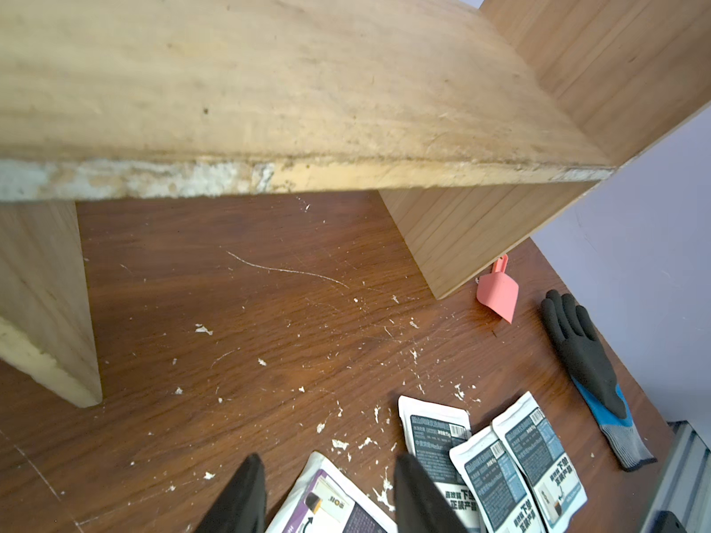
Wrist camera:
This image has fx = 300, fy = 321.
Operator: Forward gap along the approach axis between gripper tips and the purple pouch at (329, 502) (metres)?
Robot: Roughly 0.084 m.
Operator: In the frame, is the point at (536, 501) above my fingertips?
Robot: No.
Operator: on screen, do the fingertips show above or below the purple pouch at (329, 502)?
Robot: Above.
